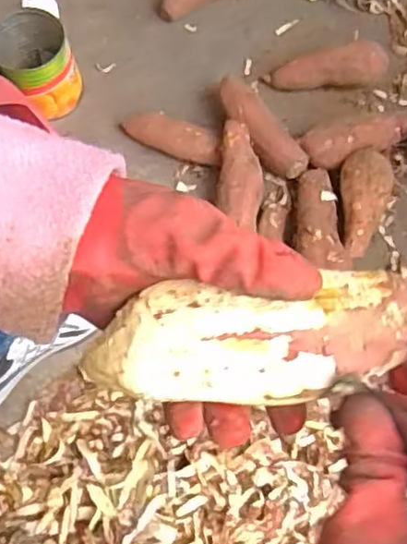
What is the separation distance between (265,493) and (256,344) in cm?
47.9

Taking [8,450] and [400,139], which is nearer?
[8,450]

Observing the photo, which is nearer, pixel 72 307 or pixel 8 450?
pixel 72 307

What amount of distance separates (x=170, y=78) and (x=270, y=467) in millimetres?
565

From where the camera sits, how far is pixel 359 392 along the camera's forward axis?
0.909 feet

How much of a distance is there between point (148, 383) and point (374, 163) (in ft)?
1.928

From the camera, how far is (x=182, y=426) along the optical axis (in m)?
0.300

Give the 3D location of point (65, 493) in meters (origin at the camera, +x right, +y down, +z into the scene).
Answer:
(-0.157, 0.252, 0.738)

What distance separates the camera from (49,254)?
0.283 m

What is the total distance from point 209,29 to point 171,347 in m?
0.775

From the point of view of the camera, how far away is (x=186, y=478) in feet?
2.329

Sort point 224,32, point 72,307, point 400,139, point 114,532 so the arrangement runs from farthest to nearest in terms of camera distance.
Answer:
1. point 224,32
2. point 400,139
3. point 114,532
4. point 72,307

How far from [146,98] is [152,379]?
2.323ft

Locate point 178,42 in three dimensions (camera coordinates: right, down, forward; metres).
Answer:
(-0.037, -0.344, 0.946)

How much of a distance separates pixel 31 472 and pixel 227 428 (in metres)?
0.530

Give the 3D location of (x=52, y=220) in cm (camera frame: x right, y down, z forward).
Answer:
(-6.7, -2.3, 28.4)

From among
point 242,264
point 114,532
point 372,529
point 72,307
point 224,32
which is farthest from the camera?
point 224,32

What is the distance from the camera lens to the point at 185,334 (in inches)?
11.10

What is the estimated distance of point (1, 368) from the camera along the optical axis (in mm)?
706

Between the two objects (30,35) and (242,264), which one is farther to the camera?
(30,35)

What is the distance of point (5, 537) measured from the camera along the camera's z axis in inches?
29.06

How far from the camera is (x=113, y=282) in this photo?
0.294 metres

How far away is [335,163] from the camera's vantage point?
2.700 feet
